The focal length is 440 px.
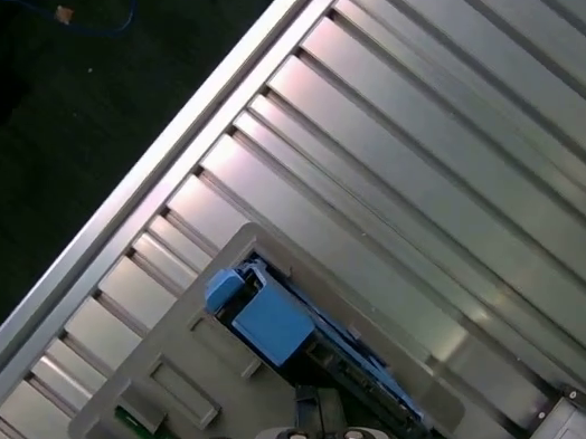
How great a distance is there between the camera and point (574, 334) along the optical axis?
1.107ft

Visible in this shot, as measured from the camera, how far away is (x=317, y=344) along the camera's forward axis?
178 mm

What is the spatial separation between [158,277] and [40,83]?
1.07m

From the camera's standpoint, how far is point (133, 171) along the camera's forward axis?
13.06 inches

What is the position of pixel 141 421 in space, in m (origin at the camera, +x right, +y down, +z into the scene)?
(-0.102, 0.137, 0.295)

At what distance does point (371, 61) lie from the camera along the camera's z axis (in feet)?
1.12

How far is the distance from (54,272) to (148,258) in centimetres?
7.0

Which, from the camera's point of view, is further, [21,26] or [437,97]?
[21,26]

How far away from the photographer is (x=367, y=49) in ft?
1.12

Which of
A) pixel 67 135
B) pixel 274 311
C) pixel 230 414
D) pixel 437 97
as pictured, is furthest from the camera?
pixel 67 135

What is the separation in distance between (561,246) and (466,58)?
0.16m

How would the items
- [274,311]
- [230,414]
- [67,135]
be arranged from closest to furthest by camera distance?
[274,311]
[230,414]
[67,135]

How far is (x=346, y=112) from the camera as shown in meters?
0.34

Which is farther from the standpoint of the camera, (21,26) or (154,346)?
(21,26)

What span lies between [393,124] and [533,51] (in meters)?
0.13

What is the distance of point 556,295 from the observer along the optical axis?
33.8 centimetres

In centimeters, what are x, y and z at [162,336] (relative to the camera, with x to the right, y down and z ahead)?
(-9.5, 8.5, 32.0)

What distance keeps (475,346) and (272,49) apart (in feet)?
0.90

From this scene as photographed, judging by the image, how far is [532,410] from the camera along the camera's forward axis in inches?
13.16

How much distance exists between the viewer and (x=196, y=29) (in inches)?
46.05

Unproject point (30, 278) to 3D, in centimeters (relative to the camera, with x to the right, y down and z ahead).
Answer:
(-67.8, 15.3, 112.8)

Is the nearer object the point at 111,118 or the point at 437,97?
the point at 437,97

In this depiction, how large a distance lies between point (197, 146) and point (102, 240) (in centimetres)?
10.2
